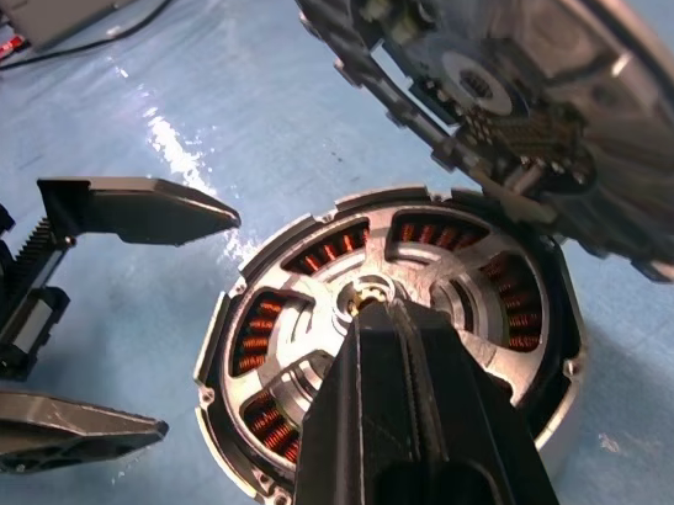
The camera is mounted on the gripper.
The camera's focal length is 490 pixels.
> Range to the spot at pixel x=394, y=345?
approximately 0.077 m
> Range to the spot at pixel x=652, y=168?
approximately 0.067 m
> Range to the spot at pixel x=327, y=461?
approximately 0.060 m
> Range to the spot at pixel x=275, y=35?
approximately 0.361 m
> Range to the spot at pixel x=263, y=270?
approximately 0.132 m
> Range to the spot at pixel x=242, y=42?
approximately 0.373 m
